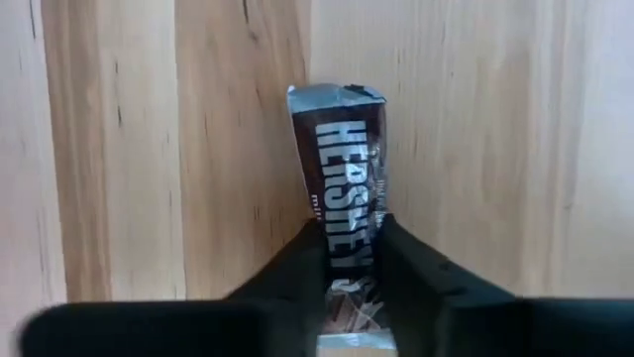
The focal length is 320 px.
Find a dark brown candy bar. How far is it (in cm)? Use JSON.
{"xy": [338, 113], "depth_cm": 7.5}
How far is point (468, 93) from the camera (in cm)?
8.0
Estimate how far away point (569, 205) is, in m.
0.084
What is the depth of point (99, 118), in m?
0.084
